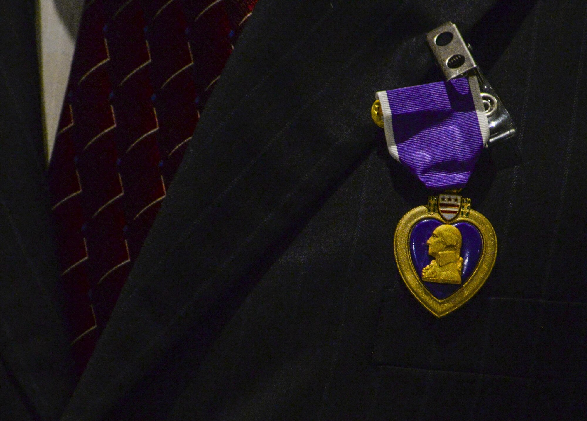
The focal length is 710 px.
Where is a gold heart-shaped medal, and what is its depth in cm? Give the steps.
Position in the image: (444, 252)
Endpoints: (439, 316), (449, 192)
Size in pixels = √((449 − 439)² + (316 − 192)²) = 124 px
Actual size ≈ 4.3 cm
Depth = focal length × actual size / size in pixels = 710 × 4.3 / 124 = 24.6 cm
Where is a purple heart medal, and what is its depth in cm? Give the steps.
Position in the image: (446, 168)
Endpoints: (441, 316), (443, 24)
Size in pixels = √((443 − 441)² + (316 − 24)²) = 292 px
Actual size ≈ 9.9 cm
Depth = focal length × actual size / size in pixels = 710 × 9.9 / 292 = 24.1 cm
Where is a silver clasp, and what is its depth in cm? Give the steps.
Position in the image: (467, 66)
Endpoints: (436, 27), (509, 136)
Size in pixels = √((509 − 436)² + (136 − 27)²) = 131 px
Actual size ≈ 4.4 cm
Depth = focal length × actual size / size in pixels = 710 × 4.4 / 131 = 23.8 cm
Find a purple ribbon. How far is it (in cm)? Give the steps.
Position in the image: (436, 129)
Endpoints: (410, 86), (466, 180)
Size in pixels = √((466 − 410)² + (180 − 86)²) = 109 px
Actual size ≈ 3.7 cm
Depth = focal length × actual size / size in pixels = 710 × 3.7 / 109 = 24.1 cm
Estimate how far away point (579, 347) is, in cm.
24.8
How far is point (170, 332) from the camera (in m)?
0.25
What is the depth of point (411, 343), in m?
0.25
